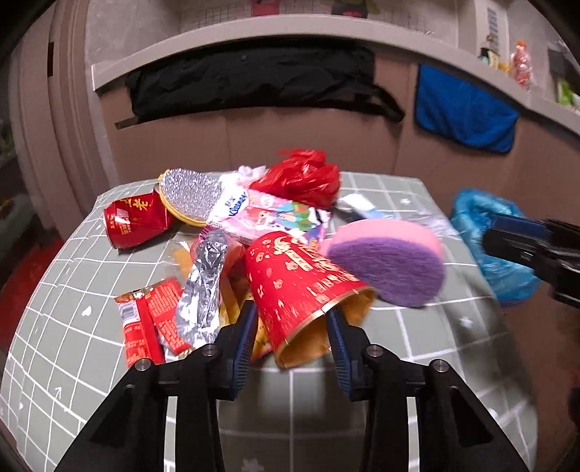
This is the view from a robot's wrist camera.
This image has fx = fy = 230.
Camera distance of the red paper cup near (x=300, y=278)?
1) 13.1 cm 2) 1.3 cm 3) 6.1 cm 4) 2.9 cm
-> 1
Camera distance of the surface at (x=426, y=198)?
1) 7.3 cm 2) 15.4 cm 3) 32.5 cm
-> 3
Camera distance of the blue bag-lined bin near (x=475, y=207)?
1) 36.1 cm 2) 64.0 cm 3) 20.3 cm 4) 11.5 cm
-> 1
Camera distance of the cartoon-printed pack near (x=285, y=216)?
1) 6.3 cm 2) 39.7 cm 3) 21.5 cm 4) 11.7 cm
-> 3
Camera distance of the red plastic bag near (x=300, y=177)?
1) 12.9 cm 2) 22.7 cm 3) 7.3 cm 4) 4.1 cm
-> 2
